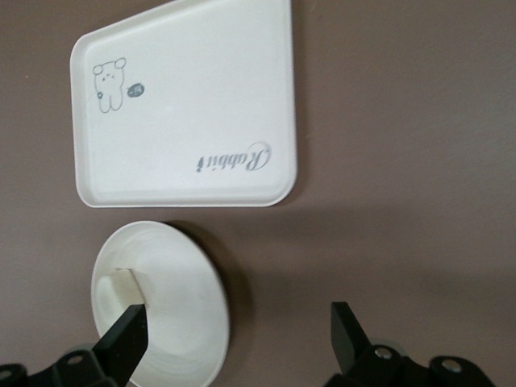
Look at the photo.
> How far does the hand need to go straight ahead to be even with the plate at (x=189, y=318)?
About 172 mm along the axis.
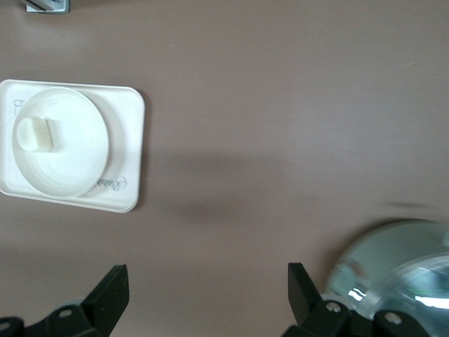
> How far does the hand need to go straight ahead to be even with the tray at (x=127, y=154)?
About 328 mm along the axis.
